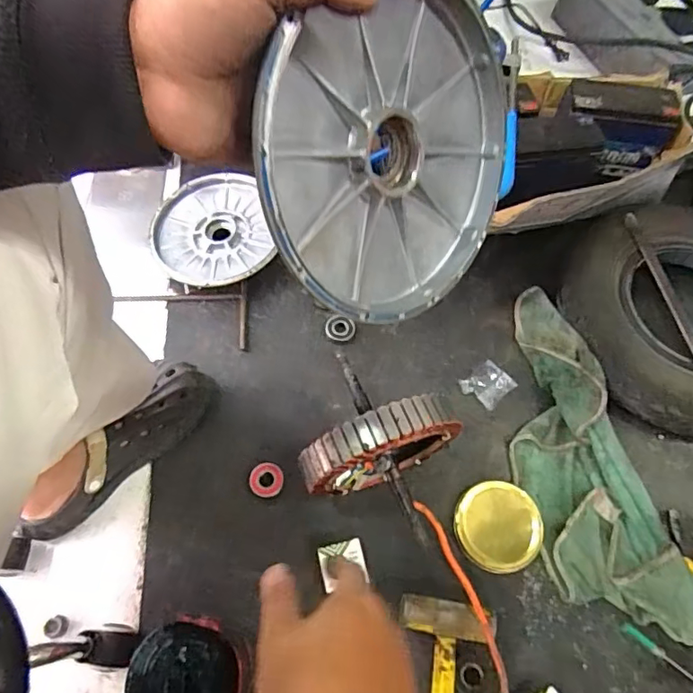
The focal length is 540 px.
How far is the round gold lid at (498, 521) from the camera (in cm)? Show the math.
Opposite edges: (496, 480), (496, 574)
Physical size ≈ 13.0 cm
Apparent size = 574 - 480 = 94 px
Distance = focal length × physical size / apparent size = 540 × 13.0 / 94 = 74.7 cm
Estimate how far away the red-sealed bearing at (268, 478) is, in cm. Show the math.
Opposite edges: (266, 462), (266, 499)
Physical size ≈ 5.2 cm
Apparent size = 499 - 462 = 37 px
Distance = focal length × physical size / apparent size = 540 × 5.2 / 37 = 75.9 cm
